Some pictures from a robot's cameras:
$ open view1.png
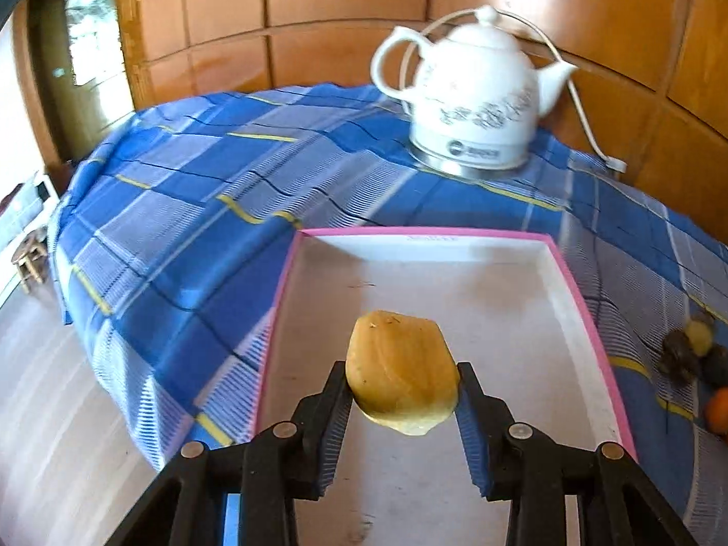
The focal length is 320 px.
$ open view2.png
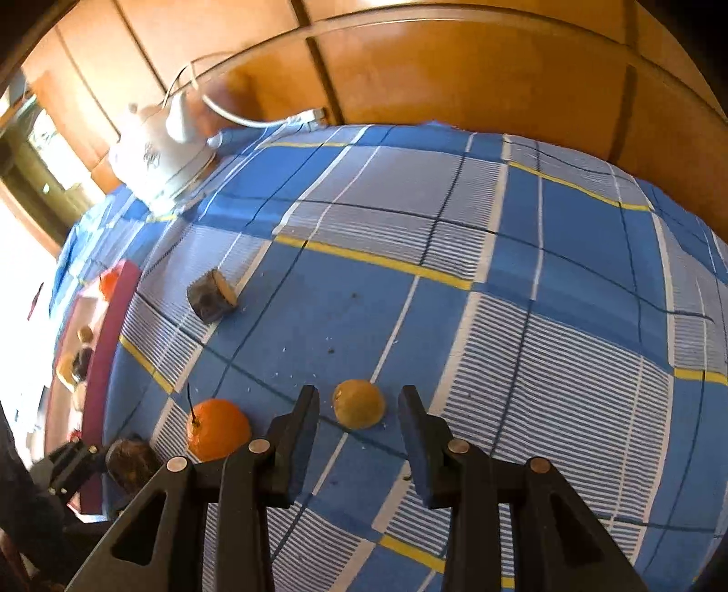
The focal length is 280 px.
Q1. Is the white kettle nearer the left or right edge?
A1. left

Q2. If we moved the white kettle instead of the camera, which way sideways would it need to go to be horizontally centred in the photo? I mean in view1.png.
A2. left

